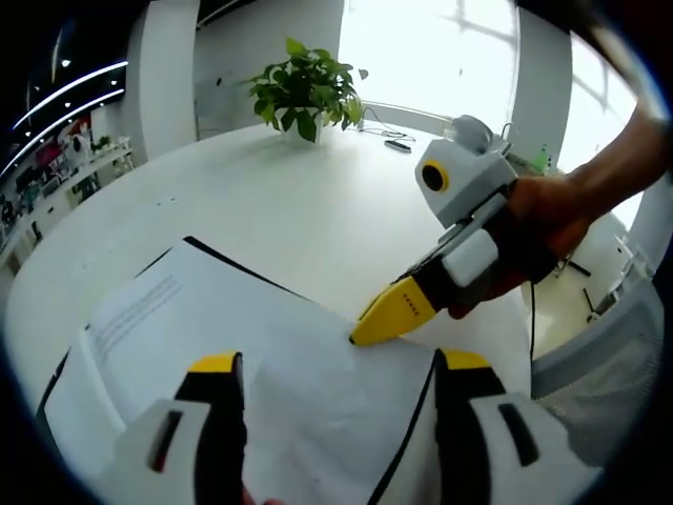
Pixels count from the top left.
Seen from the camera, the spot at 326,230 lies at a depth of 28.1 cm.
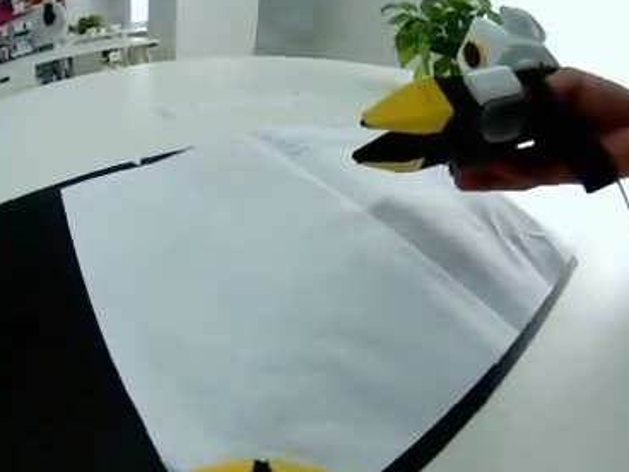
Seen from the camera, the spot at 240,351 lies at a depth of 14.9 cm.
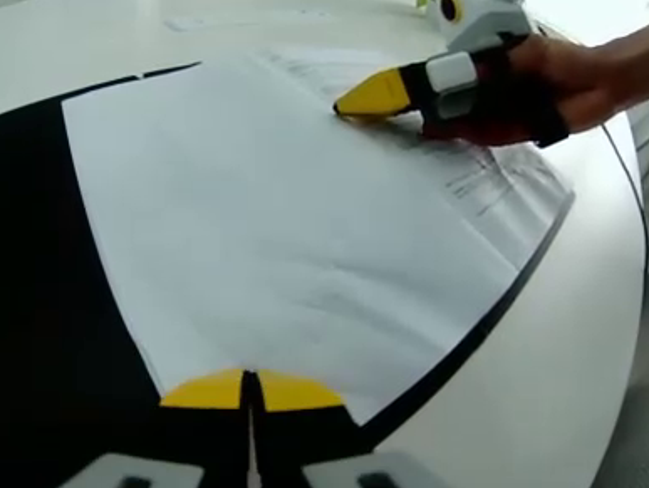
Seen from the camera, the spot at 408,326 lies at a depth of 15.2 cm.
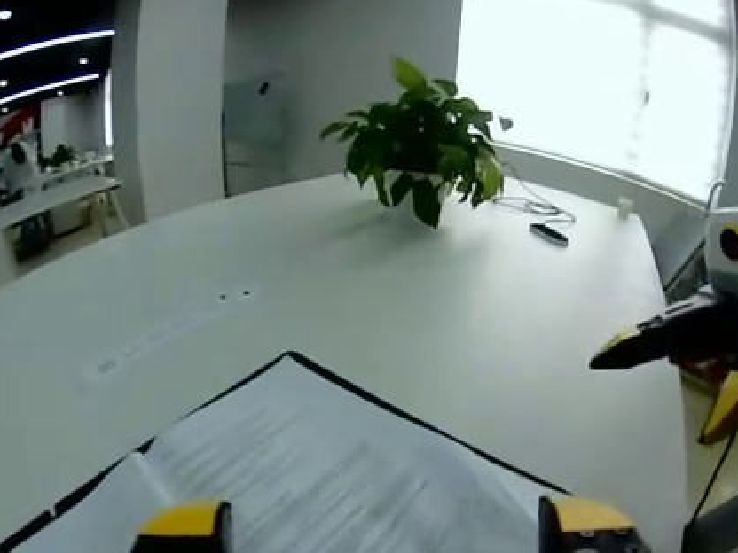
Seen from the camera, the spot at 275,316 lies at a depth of 46.7 cm.
